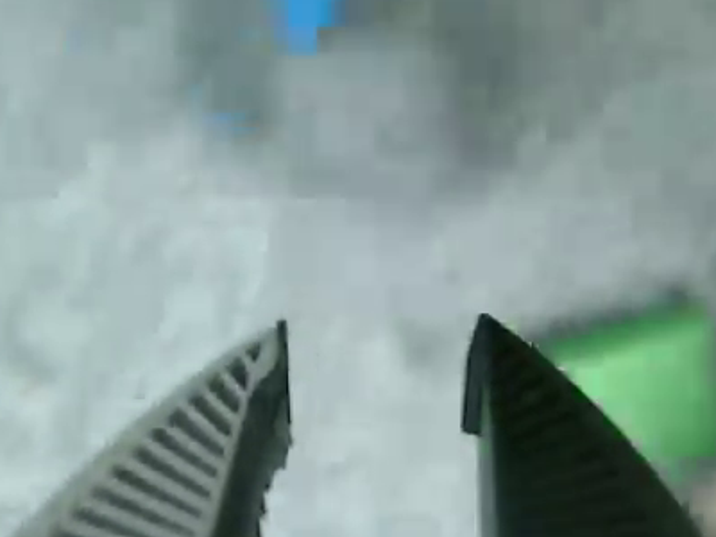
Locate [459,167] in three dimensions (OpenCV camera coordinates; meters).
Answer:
(0.018, -0.018, 0.142)

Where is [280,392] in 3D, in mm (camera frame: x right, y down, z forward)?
(-12, 18, 121)

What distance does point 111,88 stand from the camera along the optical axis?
0.134 meters

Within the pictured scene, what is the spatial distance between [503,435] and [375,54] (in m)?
0.064

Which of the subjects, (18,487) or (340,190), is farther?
(18,487)

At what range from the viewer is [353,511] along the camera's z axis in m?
0.184

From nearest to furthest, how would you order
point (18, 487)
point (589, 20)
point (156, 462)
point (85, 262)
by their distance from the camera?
point (156, 462) → point (589, 20) → point (85, 262) → point (18, 487)

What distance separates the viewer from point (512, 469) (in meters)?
0.096

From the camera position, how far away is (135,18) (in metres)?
0.128

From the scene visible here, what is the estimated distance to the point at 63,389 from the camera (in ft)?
0.544

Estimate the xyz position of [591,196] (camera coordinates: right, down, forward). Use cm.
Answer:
(4.2, -1.3, 14.5)

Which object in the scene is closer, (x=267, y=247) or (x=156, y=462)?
(x=156, y=462)

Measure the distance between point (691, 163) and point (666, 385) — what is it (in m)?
0.049

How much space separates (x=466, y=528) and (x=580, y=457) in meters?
0.097

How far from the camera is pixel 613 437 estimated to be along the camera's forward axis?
10.2 centimetres

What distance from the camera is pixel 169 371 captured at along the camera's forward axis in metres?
0.164

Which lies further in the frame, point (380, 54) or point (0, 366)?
point (0, 366)

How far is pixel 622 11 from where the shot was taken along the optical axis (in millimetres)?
128

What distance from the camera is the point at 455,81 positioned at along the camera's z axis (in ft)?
0.438

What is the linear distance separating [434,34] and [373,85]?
1.3 cm

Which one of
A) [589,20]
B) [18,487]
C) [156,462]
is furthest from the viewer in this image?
[18,487]

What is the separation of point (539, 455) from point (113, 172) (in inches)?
3.41

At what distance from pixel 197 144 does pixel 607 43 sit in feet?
0.229
